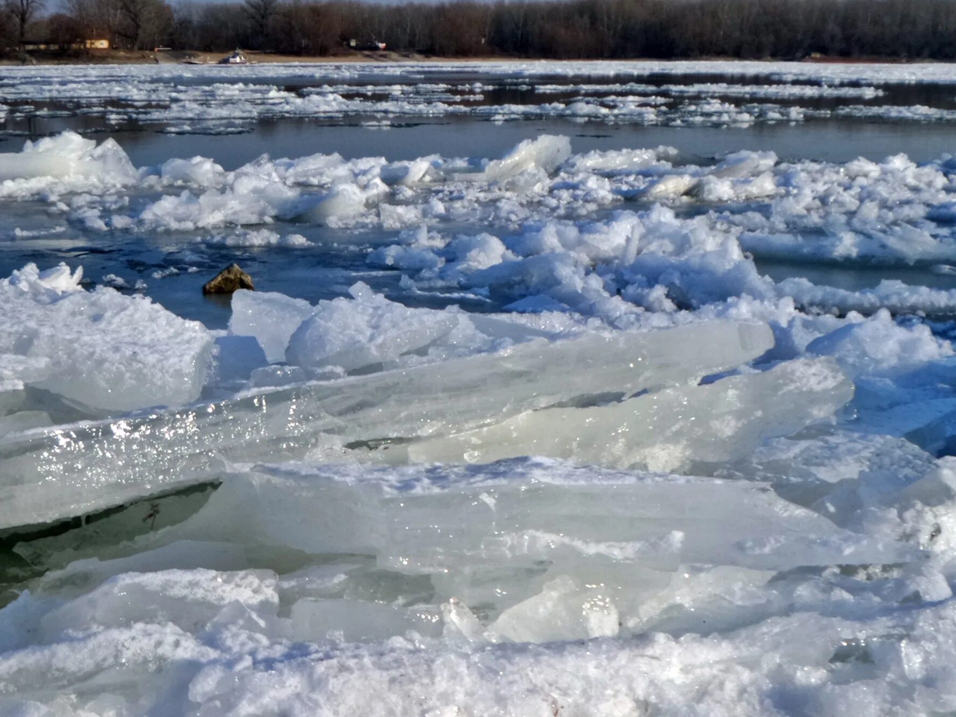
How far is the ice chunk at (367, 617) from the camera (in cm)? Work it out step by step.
Opposite edges: (290, 619), (442, 622)
Real span ≈ 25.8 cm
Apparent span = √((442 − 290)² + (622 − 619)²) = 152 px
Focal length ≈ 1020 px
Depth = focal length × real span / apparent span = 1020 × 25.8 / 152 = 173.1 cm
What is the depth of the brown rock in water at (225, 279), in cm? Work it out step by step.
Opposite edges: (202, 288), (252, 280)
Real span ≈ 27.0 cm
Apparent span = √((252 − 202)² + (288 − 280)²) = 51 px
Depth = focal length × real span / apparent span = 1020 × 27.0 / 51 = 540.0 cm
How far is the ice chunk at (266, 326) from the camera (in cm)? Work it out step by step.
Opposite edges: (232, 312), (313, 312)
Real span ≈ 25.8 cm
Apparent span = 313 − 232 = 81 px
Depth = focal length × real span / apparent span = 1020 × 25.8 / 81 = 324.9 cm
